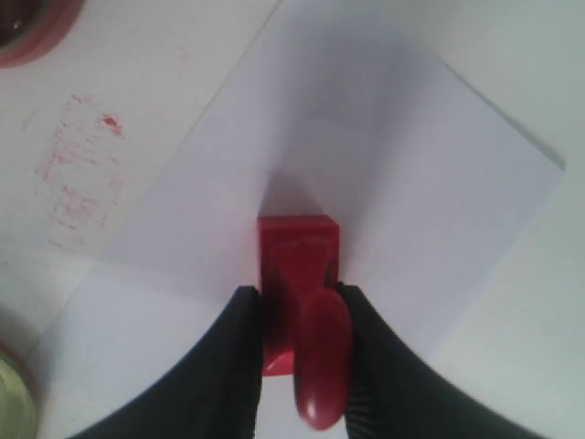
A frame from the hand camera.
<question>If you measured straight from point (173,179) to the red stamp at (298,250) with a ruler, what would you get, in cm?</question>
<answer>~4.2 cm</answer>
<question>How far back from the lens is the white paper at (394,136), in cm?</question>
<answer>Estimated at 13.8 cm.</answer>
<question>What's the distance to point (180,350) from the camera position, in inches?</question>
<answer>About 5.4 in.</answer>
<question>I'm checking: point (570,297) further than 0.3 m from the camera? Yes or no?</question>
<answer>no</answer>
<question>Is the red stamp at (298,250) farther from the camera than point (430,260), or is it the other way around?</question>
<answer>Point (430,260) is the farther one.</answer>
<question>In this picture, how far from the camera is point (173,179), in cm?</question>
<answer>Maybe 12.9 cm.</answer>
